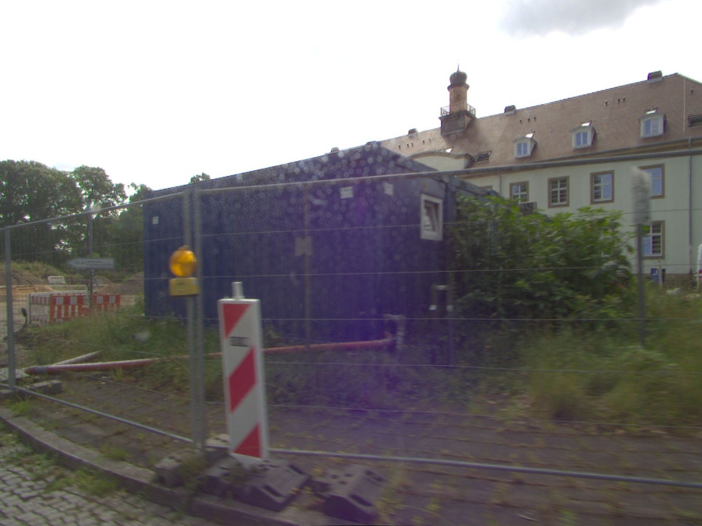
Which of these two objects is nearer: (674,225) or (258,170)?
(258,170)

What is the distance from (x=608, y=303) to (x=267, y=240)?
514 centimetres

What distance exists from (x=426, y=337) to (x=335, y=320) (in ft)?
4.40

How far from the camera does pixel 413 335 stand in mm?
6203

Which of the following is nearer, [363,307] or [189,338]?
[363,307]

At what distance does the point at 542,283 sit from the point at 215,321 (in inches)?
223

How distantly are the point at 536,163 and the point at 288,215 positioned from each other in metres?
4.72

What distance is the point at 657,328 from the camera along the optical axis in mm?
5580

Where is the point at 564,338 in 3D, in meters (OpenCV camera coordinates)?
(2.64, 0.90, 5.27)

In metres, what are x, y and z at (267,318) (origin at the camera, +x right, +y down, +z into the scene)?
(-1.37, 0.87, 7.06)

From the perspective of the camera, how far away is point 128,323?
7911 mm

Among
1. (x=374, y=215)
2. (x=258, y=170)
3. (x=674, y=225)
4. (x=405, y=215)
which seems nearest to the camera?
(x=374, y=215)

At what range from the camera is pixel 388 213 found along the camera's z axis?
6.02 metres

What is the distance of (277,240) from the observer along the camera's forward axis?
22.8ft

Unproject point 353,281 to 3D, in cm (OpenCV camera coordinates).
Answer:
(4, 25, 605)

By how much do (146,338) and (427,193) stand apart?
4950 millimetres

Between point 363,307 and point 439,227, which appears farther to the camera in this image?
point 439,227

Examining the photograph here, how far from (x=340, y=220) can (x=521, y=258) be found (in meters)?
3.09

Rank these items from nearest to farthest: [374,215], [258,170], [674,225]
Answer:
1. [374,215]
2. [258,170]
3. [674,225]

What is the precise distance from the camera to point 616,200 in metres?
30.5

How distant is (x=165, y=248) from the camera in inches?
352

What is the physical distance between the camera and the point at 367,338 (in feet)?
19.2

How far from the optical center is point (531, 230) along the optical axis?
807 cm
